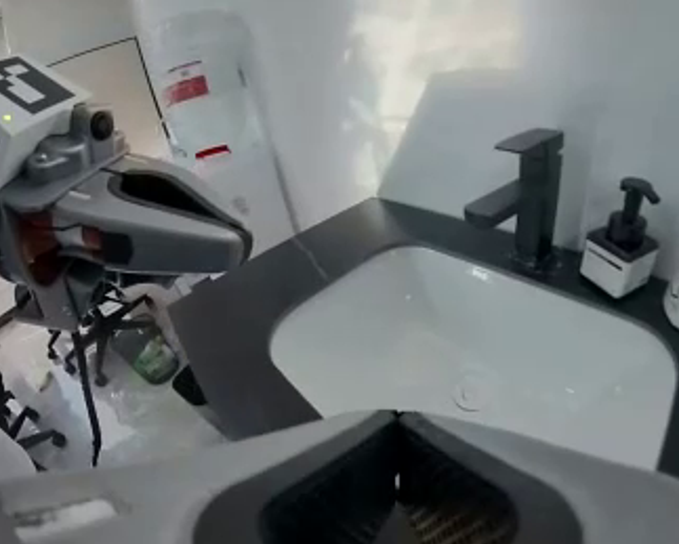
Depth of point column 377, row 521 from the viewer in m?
Around 0.094 metres.
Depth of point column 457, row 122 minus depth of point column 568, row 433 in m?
Around 0.162 metres.
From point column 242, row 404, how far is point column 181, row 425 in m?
Around 1.214 metres.
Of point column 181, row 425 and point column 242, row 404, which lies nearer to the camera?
Point column 242, row 404.
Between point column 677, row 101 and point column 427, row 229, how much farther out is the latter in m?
Around 0.350 metres.
